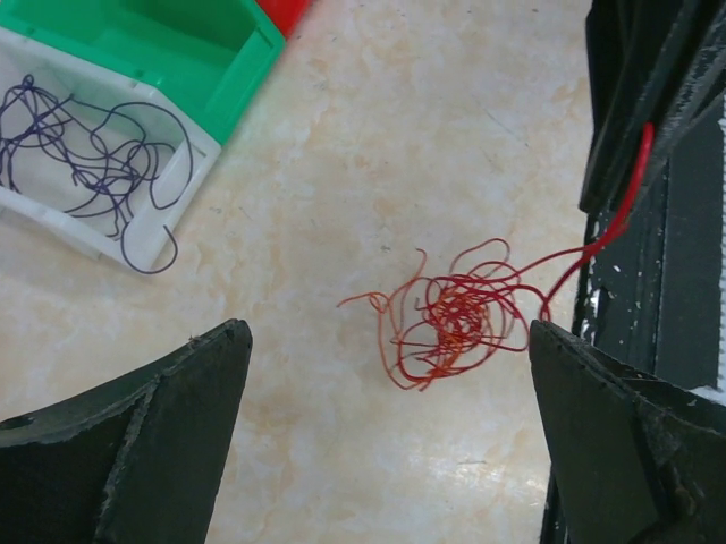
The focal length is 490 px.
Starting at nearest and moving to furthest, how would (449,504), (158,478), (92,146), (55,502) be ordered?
(55,502), (158,478), (449,504), (92,146)

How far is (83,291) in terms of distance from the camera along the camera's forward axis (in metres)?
0.390

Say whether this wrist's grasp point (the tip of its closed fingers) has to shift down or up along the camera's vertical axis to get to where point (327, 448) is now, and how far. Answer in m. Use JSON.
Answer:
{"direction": "down", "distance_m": 0.109}

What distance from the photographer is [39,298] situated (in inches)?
15.24

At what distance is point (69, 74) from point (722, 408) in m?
0.438

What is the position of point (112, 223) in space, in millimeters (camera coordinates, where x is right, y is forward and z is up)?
(-203, 406, 39)

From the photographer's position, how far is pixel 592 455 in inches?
3.99

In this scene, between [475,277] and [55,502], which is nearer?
[55,502]

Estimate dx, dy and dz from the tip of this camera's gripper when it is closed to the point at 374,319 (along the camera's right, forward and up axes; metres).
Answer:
(0.002, 0.243, -0.018)

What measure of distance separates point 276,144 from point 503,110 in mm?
216

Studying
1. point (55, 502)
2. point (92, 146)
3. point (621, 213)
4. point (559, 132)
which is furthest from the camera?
point (559, 132)

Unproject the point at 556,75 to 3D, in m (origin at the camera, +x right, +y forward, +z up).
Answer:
(0.194, 0.478, 0.197)

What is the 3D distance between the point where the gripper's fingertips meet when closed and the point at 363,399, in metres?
0.235

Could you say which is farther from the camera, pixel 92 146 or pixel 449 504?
pixel 92 146

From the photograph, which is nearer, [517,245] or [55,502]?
[55,502]

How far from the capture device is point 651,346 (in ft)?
1.274

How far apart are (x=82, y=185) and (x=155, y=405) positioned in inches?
15.33

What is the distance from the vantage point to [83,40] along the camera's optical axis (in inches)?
17.74

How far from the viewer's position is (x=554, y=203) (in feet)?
1.417

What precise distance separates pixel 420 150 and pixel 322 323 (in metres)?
0.182

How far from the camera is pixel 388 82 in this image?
0.467m

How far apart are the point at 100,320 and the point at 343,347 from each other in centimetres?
18.7

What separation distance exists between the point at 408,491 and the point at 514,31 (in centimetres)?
44.8

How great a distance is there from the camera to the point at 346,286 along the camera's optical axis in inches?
15.75

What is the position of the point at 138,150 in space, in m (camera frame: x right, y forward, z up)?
(-0.190, 0.426, 0.104)

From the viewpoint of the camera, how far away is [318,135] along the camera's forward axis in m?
0.444

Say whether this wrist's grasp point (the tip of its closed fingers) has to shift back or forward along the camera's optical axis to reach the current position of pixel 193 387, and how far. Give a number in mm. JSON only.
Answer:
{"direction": "back", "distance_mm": 39}
